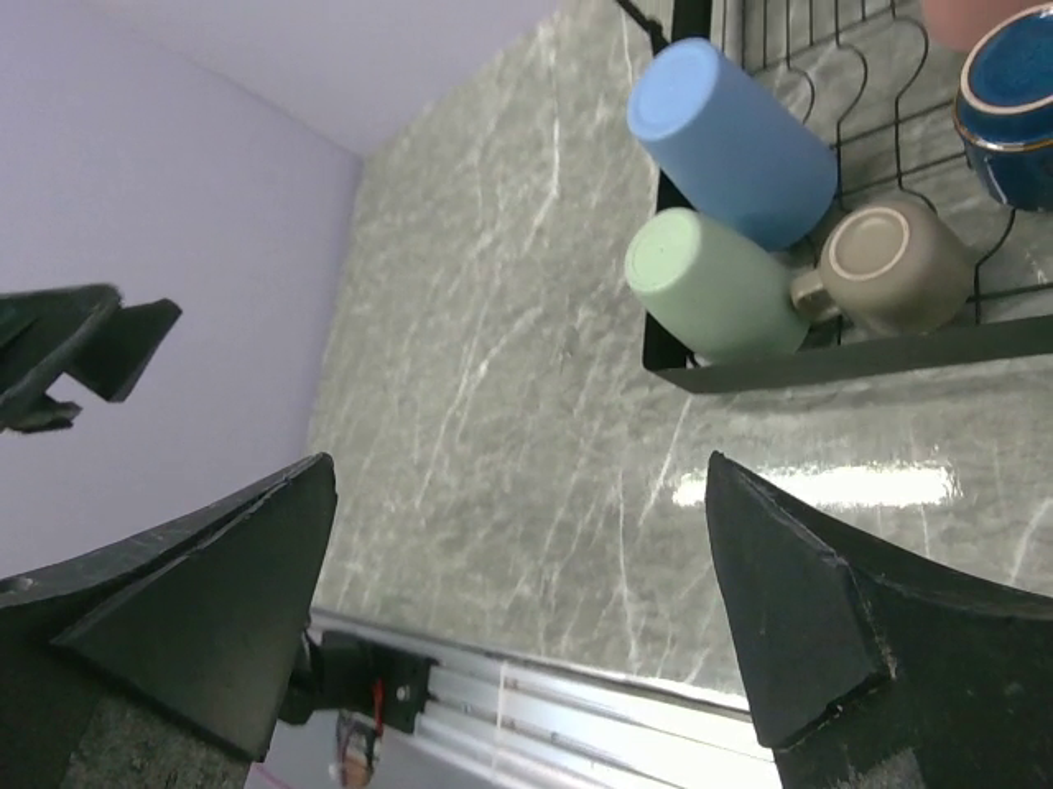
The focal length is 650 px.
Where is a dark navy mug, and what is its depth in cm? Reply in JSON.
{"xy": [1004, 106], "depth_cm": 27.3}
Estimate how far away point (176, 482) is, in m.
0.82
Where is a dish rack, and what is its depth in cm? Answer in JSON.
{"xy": [853, 66], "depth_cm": 44.4}
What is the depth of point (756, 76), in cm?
50.1
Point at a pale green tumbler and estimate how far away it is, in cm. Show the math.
Location: (703, 280)
Endpoints: (679, 338), (755, 243)
Apparent size = √((755 - 679)² + (338 - 243)²) = 122 px
Physical size ≈ 6.7 cm
Distance from the camera = focal length · physical size / apparent size = 650 · 6.7 / 122 = 35.7 cm
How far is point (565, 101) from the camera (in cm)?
69.1
